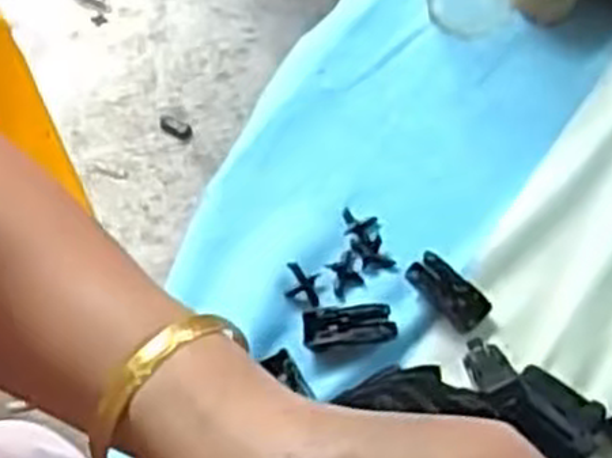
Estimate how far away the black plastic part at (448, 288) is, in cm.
54.7
